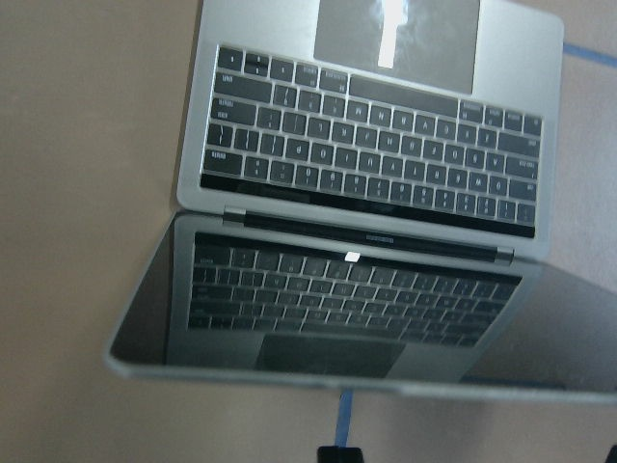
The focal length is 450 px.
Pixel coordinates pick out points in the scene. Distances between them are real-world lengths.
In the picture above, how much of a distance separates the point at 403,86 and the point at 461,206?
107 millimetres

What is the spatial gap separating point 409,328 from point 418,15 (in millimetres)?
285

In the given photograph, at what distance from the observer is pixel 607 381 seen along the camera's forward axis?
16.6cm

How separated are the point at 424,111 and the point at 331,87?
0.079 m

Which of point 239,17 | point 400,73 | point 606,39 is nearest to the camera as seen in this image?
point 239,17

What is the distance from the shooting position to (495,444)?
1.212 ft

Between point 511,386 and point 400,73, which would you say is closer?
point 511,386

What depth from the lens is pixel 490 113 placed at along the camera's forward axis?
1.227 ft

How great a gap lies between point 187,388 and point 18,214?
16.3 centimetres

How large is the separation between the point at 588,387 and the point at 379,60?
27.7cm

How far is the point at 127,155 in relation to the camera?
314 millimetres

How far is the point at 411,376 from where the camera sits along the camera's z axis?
143mm

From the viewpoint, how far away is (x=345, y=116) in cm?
34.4

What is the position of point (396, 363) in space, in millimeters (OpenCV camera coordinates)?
(29, 43, 150)

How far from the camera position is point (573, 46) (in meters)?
0.408

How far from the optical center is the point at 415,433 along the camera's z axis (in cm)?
35.3

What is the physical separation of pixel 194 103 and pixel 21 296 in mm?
173

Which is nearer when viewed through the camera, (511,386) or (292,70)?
(511,386)

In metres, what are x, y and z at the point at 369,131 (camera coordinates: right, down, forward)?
(0.047, -0.079, 0.348)

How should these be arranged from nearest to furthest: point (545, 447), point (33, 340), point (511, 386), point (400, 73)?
point (511, 386) < point (33, 340) < point (400, 73) < point (545, 447)

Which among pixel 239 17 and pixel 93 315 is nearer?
pixel 93 315

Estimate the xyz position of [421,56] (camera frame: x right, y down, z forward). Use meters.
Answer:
(0.091, -0.143, 0.362)

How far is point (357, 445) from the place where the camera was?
34.2 centimetres
